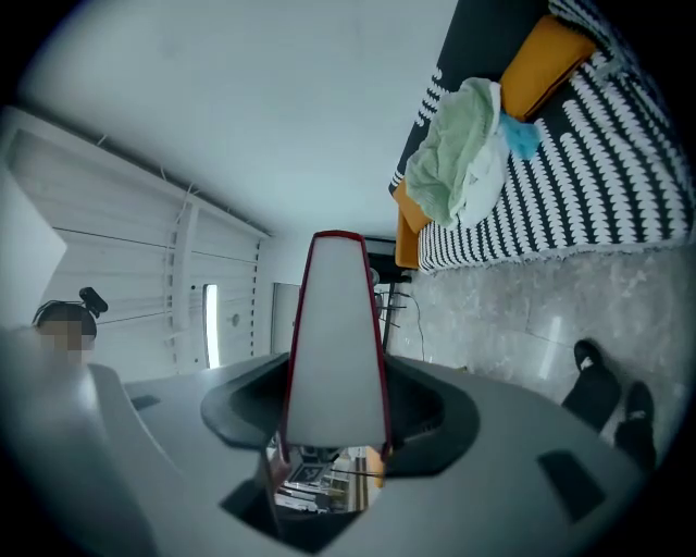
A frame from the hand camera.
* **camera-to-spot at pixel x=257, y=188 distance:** 4.8 feet
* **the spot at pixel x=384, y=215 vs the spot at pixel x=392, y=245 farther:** the spot at pixel x=392, y=245
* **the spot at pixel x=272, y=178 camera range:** 4.3 feet
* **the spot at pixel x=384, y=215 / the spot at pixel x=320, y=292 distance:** 6.9 feet
